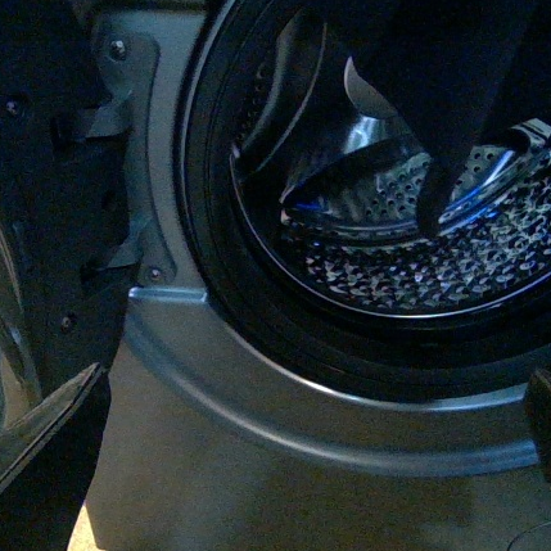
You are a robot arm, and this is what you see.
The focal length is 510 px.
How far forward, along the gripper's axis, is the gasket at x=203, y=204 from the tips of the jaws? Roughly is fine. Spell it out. Twenty-four centimetres
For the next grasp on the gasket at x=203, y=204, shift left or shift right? Left
